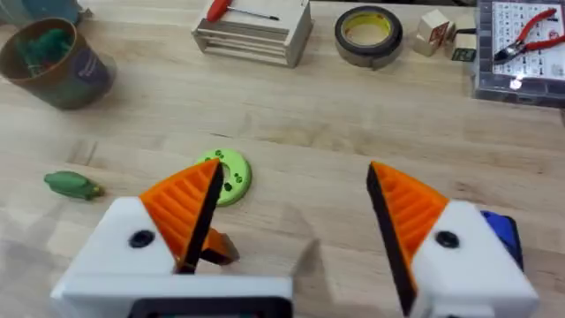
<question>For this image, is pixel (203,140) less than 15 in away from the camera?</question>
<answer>no</answer>
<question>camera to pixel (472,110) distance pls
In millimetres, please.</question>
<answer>~476 mm</answer>
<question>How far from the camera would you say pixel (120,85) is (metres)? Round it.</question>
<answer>~0.60 m</answer>
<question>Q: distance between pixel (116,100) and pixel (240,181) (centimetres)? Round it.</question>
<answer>~30 cm</answer>
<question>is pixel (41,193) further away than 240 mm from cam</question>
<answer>yes</answer>
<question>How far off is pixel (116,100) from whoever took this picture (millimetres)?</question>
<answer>~586 mm</answer>
